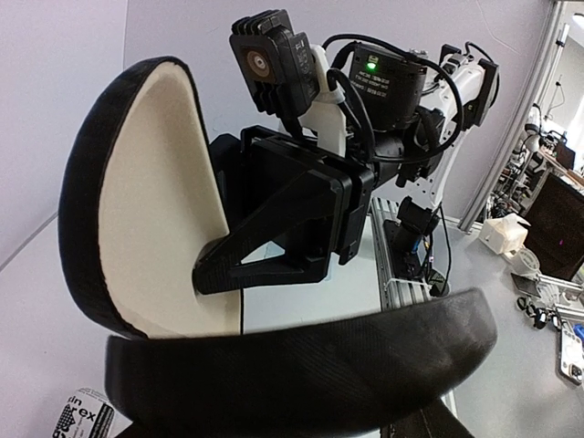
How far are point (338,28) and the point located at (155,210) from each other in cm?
About 67.6cm.
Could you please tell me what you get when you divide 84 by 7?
84 divided by 7 is 12.
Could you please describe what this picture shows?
A white and black robot arm's gripper is at an open black case with a cream lining, with a cluttered workspace in the background.
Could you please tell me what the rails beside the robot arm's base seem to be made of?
Silvery metal, probably aluminium
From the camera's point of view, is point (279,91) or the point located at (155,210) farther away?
Point (279,91).
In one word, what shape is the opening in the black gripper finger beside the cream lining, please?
Triangular
